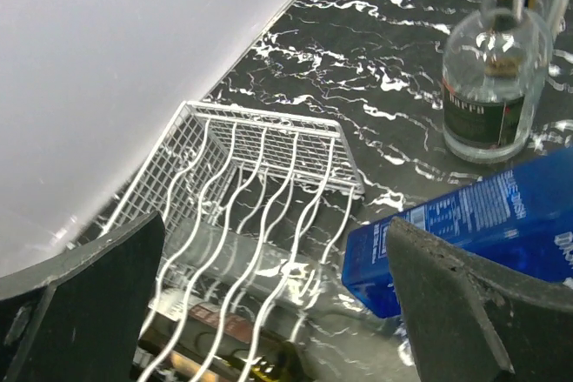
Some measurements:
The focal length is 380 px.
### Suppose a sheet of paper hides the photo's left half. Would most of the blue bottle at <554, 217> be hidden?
No.

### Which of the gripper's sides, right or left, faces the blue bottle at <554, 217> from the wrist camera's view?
Right.

